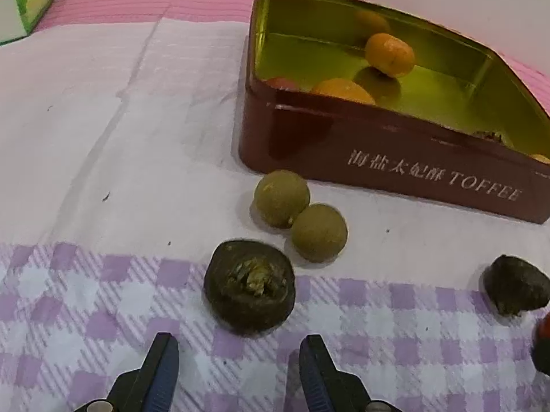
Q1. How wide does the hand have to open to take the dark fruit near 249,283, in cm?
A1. 3.4 centimeters

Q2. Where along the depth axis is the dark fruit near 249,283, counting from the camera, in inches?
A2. 4.8 inches

